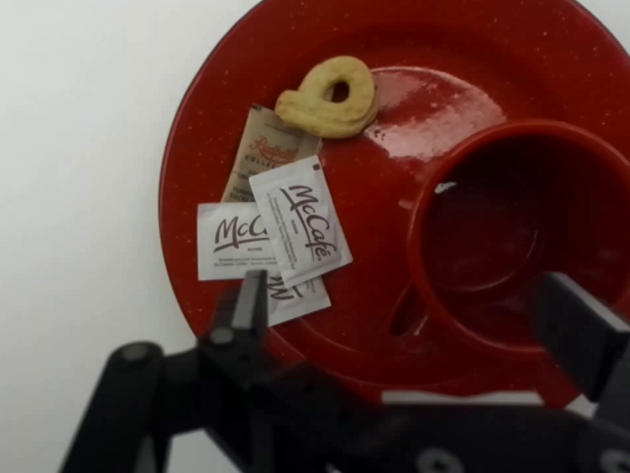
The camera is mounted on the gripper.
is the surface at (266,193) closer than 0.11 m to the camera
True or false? False.
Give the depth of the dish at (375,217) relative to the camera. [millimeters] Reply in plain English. From where the picture was taken, the dish at (375,217) is about 271 mm away.
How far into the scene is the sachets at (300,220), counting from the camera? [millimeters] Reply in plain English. Relative to the camera, the sachets at (300,220) sits at a depth of 262 mm.
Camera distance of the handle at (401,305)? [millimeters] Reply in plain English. The range from the camera to the handle at (401,305) is 275 mm.
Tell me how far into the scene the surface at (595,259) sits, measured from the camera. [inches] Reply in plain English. In camera coordinates, the surface at (595,259) has a depth of 9 in.
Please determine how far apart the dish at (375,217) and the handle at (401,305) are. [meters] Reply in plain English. Going straight from the dish at (375,217) to the handle at (401,305) covers 0.05 m.
